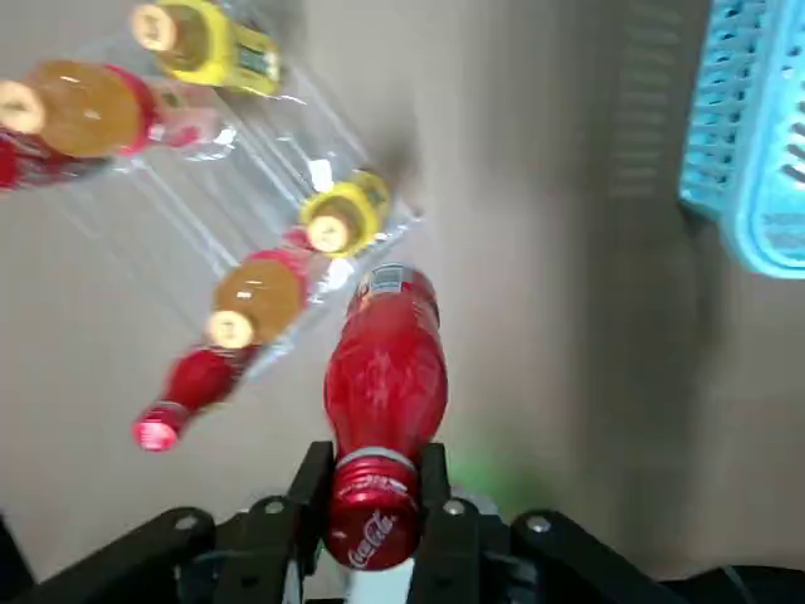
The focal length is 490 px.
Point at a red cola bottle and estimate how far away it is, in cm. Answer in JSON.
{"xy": [386, 374], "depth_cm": 16.1}
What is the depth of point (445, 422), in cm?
69.4
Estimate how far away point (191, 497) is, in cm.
76.8
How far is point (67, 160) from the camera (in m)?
0.379
